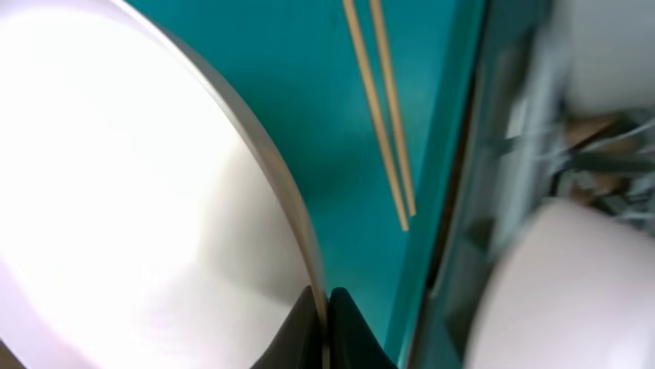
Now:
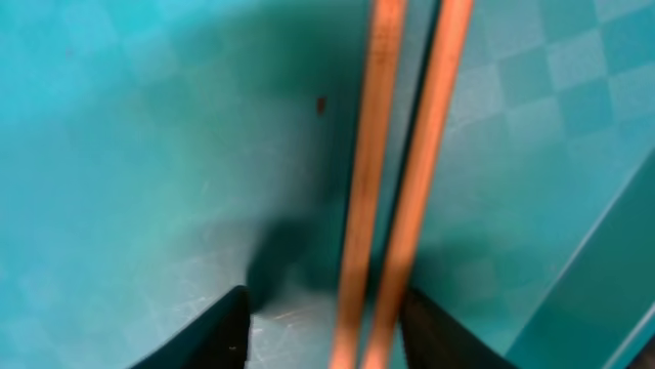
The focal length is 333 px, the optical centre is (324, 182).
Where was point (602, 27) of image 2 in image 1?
out of view
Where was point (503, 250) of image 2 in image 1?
[427, 36]
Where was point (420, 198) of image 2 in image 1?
[380, 21]
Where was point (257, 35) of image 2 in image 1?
out of view
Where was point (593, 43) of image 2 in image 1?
out of view
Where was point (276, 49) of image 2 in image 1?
out of view
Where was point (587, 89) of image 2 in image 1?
out of view
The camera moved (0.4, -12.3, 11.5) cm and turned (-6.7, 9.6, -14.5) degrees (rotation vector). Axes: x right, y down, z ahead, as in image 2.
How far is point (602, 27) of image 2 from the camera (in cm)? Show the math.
In image 1: out of view, so can't triangulate
Depth ≈ 8.3 cm
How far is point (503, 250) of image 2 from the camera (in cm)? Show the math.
In image 1: (427, 36)
Lens distortion: small
Corrected for the turn = (427, 36) rotated by (6.7, -9.6, 14.5) degrees = (411, 20)
Disparity in y = 20 − 250 = -230 px
Pixels from centre = 20 − 182 = -162 px
Depth = (focal length × move down − pixels from centre × move ahead) ÷ disparity = (333 × (-12.3) − (-162) × 11.5) ÷ (-230) = (-4095.9 − (-1863)) ÷ (-230) = -2232.9 ÷ (-230) = 9.7 cm
